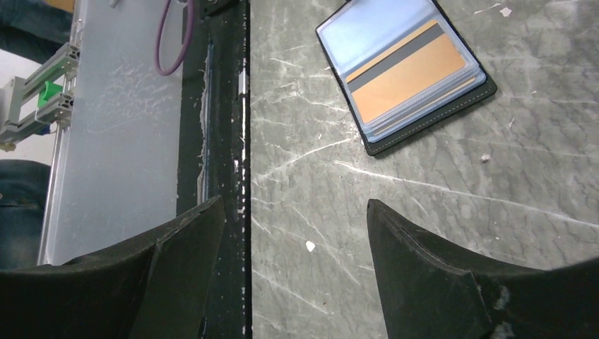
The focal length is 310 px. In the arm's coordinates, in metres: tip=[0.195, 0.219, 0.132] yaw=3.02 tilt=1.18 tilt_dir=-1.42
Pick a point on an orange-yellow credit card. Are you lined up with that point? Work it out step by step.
Orange-yellow credit card: at (423, 59)
Spot straight below the gripper: (380, 220)
Offset right in the picture ≈ 0.047 m
Offset up in the picture ≈ 0.123 m
Picture right, in the arm's axes = (cos(yaw), sin(yaw)) = (cos(3.02), sin(3.02)) = (-0.993, 0.121)
Picture up, in the arm's axes = (-sin(yaw), cos(yaw)) = (-0.121, -0.993)
Move = offset right · picture right + offset up · picture up = 0.047 · (-0.993, 0.121) + 0.123 · (-0.121, -0.993) = (-0.062, -0.116) m
Goal = tip + move = (0.195, 0.219) + (-0.062, -0.116) = (0.133, 0.103) m
Length of the move = √((-0.062)² + (-0.116)²) = 0.132 m
Lined up (within 0.02 m)? 0.132 ≥ 0.02, so no
